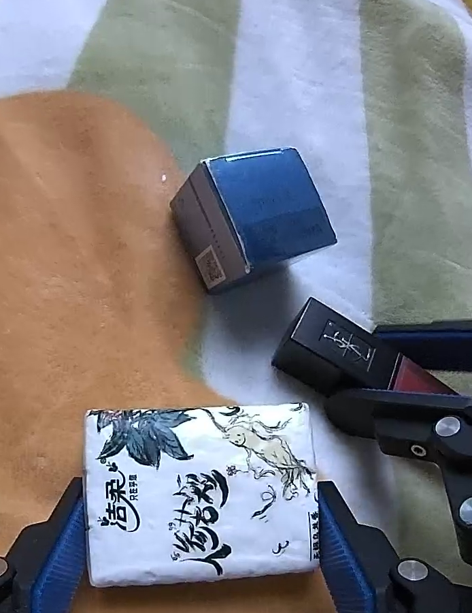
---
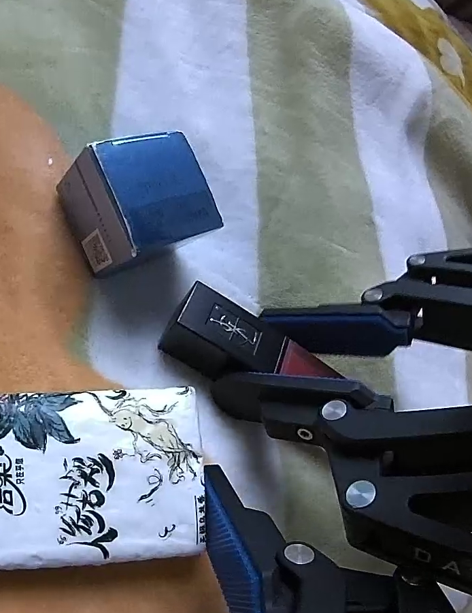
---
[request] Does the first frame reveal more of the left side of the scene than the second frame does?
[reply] yes
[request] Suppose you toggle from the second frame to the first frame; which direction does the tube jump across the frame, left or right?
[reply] right
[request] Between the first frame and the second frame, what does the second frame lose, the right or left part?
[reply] left
